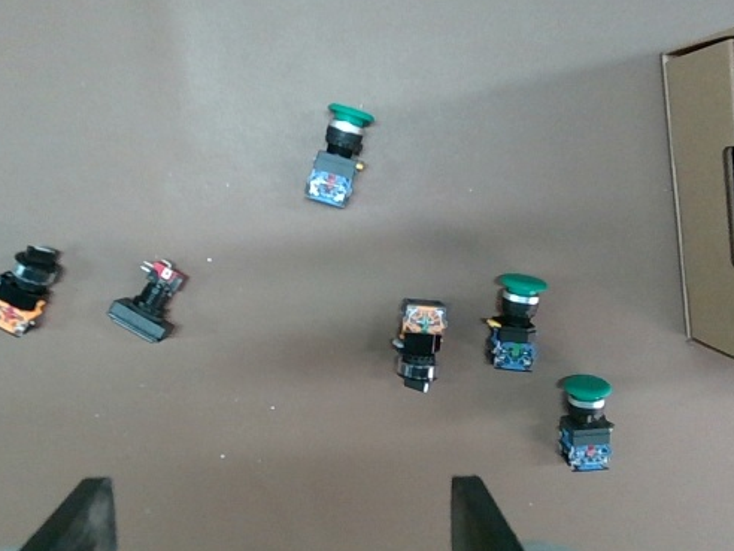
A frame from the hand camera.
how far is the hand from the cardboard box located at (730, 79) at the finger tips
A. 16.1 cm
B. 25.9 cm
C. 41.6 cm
C.
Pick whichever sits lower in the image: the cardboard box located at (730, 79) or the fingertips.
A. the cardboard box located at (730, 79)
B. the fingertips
B.
